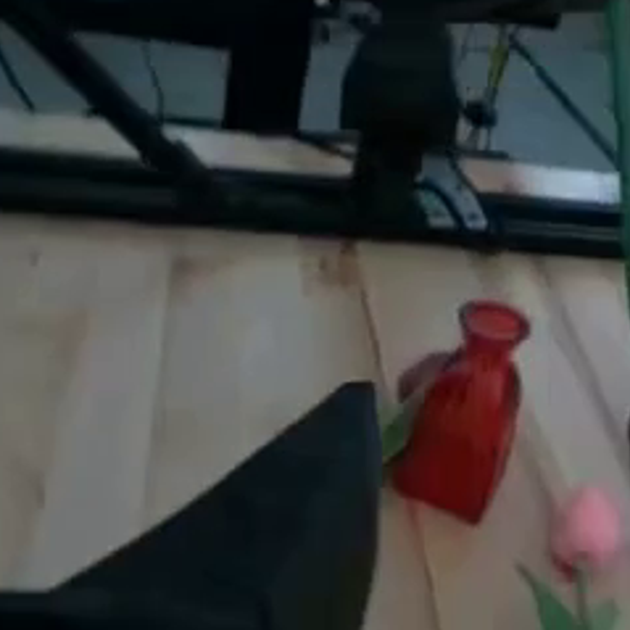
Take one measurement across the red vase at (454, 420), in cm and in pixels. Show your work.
Real size ~ 11.1 cm
Opposite edges: (437, 505), (478, 301)
Size in pixels = sqrt((478 - 437)**2 + (505 - 301)**2) = 208 px
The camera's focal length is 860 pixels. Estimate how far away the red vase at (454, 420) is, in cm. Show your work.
Depth = focal length * real size / size in pixels = 860 * 11.1 / 208 = 45.9 cm
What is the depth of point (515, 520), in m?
0.46
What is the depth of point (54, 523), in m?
0.40
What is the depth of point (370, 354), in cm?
55.7
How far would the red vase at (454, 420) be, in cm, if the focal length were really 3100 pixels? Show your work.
Depth = focal length * real size / size in pixels = 3100 * 11.1 / 208 = 165.4 cm
